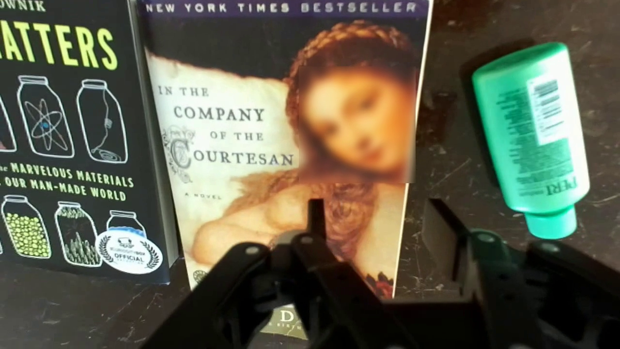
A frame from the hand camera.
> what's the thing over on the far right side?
a green bottle
> how far is the point at [470, 93] from the paperback at pixel [285, 144] in real life
In cm, please. Digits only.
9.7
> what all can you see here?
two books, a green bottle and a black gripper
> Find the distance between the green bottle at pixel [535, 131] and the camera. In cm, please. Digits only.
15.9
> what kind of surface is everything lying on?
a dark brown, worn-looking surface
> Can you measure the green bottle at pixel [535, 131] to the point at [230, 119]? In cm, please. Digits only.
14.3
